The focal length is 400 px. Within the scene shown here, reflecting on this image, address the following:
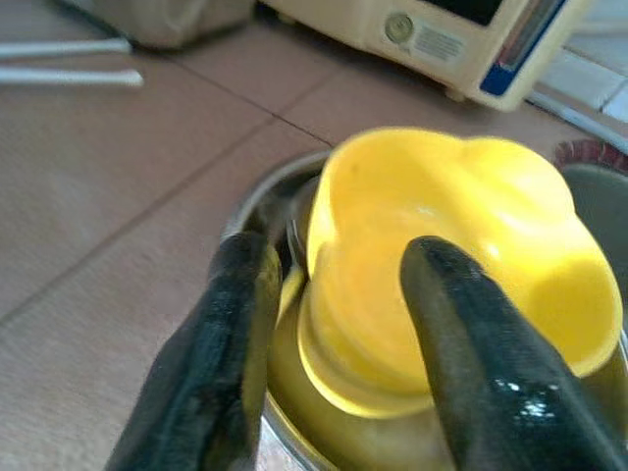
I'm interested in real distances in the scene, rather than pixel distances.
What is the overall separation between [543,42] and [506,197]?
144 mm

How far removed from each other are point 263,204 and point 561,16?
0.735 ft

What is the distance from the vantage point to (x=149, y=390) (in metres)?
0.060

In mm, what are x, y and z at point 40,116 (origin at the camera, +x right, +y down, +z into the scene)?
(-138, -59, 198)

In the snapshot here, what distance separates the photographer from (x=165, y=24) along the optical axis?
238 mm

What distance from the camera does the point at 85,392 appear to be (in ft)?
0.412

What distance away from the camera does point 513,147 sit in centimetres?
17.4

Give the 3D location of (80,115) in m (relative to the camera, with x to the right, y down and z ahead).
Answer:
(-0.122, -0.062, 0.206)

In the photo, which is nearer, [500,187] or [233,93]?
[500,187]

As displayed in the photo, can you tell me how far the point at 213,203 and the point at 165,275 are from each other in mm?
45

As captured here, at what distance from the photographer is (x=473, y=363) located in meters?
0.062

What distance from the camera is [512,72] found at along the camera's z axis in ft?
0.869

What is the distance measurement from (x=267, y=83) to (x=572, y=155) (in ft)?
0.852

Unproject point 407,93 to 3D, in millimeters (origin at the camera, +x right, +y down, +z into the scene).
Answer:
(74, -110, 309)

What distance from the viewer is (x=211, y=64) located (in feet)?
0.875

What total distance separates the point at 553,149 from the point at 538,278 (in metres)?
0.202

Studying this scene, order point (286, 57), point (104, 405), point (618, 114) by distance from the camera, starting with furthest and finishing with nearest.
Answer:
1. point (618, 114)
2. point (286, 57)
3. point (104, 405)

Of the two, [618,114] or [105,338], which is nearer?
[105,338]

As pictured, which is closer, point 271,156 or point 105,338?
point 105,338

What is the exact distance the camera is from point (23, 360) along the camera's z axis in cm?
12.7

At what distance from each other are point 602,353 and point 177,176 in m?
0.189

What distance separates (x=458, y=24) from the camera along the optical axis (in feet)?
0.846

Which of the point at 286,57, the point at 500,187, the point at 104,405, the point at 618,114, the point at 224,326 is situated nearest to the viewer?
the point at 224,326
